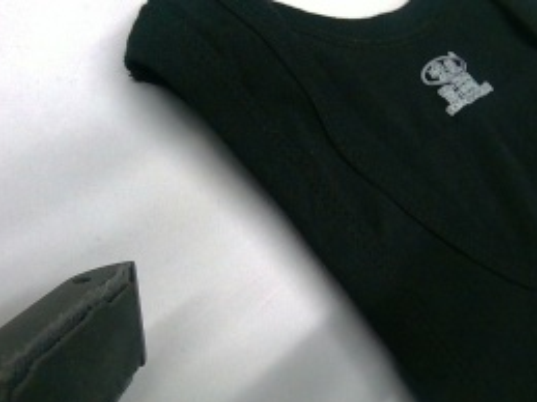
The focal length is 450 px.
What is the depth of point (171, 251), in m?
0.12
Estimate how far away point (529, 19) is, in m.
0.20
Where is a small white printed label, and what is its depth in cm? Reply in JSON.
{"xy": [455, 83], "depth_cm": 17.4}
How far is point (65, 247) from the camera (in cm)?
11.3
